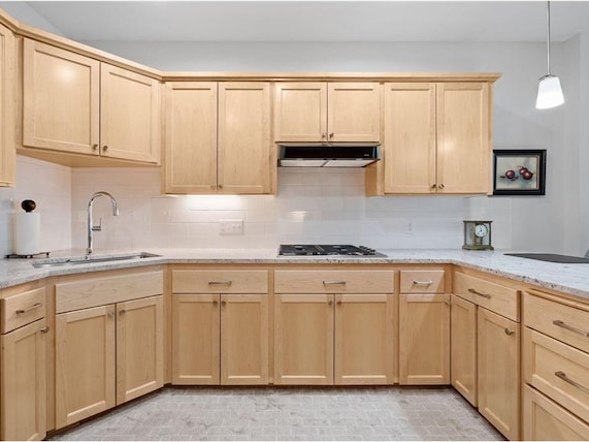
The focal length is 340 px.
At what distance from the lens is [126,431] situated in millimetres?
1872

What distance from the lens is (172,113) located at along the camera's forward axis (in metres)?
2.55

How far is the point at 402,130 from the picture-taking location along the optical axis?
263cm

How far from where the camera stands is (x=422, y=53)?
9.87 feet

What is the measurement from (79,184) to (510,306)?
3158mm

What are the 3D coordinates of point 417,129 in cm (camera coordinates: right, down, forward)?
(92, -69, 263)

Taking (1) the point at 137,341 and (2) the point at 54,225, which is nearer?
(1) the point at 137,341

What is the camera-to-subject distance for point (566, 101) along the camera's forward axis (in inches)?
119

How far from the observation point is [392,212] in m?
3.00

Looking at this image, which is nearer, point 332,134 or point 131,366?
point 131,366

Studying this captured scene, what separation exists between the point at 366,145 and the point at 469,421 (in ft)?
6.08

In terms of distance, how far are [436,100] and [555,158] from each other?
4.24 feet

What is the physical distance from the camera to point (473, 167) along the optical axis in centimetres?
265

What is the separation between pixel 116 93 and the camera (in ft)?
7.59

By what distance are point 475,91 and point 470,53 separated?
2.06 ft

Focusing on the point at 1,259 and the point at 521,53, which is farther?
the point at 521,53

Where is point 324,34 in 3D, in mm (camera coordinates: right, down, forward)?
(245, -1541, 2857)

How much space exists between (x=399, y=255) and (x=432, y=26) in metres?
1.85

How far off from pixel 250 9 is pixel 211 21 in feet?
1.10

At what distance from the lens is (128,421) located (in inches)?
76.9

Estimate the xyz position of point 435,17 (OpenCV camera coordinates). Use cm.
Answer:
(107, -155, 266)
